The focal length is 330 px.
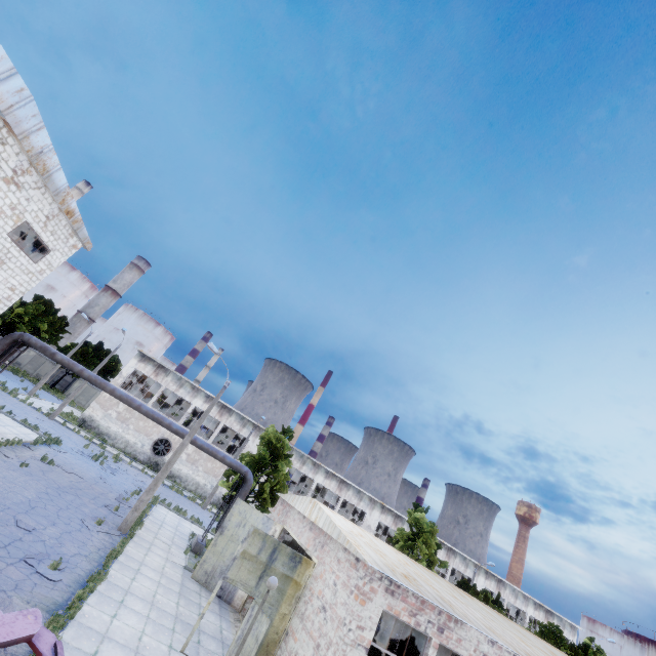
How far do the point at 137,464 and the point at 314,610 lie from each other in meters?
32.2

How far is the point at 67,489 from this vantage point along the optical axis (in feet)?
57.3

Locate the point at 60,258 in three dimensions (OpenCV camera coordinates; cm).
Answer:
(-1543, -400, 1895)

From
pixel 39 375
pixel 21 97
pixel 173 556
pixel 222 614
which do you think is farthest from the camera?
pixel 39 375

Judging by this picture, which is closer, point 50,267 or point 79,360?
point 50,267

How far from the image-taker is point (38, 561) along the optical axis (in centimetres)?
1054

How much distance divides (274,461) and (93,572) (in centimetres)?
1337

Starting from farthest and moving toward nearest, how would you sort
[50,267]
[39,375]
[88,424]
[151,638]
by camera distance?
[39,375] > [88,424] > [50,267] > [151,638]

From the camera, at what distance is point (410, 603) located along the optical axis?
919 cm

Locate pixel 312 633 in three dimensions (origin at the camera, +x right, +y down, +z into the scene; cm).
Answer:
(-47, 901, 966)

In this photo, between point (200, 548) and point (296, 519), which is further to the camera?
point (200, 548)

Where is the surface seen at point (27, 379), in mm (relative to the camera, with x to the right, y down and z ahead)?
(-42592, 7328, 46438)

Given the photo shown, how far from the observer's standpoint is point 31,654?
7.11m

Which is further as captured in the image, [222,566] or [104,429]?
[104,429]

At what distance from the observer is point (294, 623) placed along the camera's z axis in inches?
424

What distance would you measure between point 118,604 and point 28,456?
1297 cm

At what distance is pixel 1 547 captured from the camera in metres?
10.1

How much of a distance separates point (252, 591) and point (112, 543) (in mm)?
7888

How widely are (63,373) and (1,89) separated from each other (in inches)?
2270

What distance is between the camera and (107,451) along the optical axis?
32281 mm

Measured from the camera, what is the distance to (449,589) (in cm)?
1337

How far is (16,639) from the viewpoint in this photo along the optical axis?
128 inches

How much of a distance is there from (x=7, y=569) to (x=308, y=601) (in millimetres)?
8906
